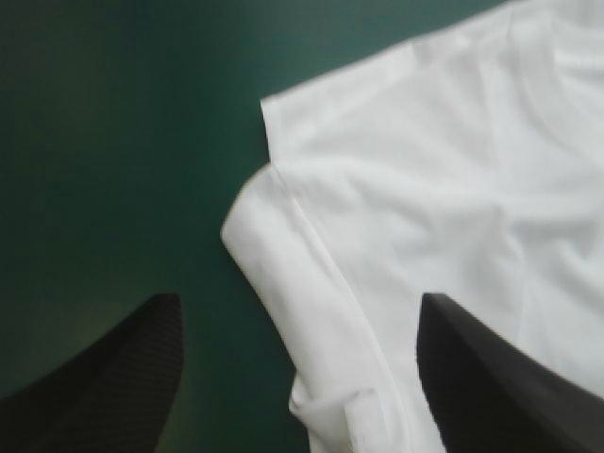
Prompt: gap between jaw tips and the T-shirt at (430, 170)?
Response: 195mm.

